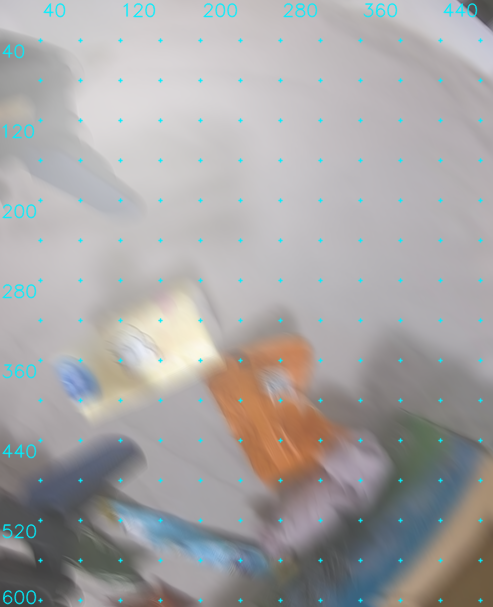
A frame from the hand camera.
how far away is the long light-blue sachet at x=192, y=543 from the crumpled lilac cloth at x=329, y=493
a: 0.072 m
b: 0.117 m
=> b: 0.117 m
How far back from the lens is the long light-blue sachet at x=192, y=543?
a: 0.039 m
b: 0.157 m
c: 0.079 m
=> b: 0.157 m
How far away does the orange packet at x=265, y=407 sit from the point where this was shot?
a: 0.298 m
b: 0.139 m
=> b: 0.139 m
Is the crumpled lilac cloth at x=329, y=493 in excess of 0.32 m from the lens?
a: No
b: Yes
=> a: No
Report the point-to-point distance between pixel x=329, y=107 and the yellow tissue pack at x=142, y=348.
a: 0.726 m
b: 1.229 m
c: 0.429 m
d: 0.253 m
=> d: 0.253 m
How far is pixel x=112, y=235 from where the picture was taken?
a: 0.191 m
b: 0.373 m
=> a: 0.191 m
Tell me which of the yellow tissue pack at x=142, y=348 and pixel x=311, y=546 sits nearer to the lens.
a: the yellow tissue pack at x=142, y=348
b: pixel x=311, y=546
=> a: the yellow tissue pack at x=142, y=348
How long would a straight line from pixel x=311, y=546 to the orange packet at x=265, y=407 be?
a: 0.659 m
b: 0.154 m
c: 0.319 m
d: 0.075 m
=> b: 0.154 m
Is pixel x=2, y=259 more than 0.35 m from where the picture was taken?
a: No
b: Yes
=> a: No
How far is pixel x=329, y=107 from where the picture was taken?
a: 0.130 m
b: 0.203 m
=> b: 0.203 m
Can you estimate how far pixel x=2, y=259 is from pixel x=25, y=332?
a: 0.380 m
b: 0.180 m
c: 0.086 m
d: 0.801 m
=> c: 0.086 m
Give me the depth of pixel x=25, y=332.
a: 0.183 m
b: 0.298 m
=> a: 0.183 m
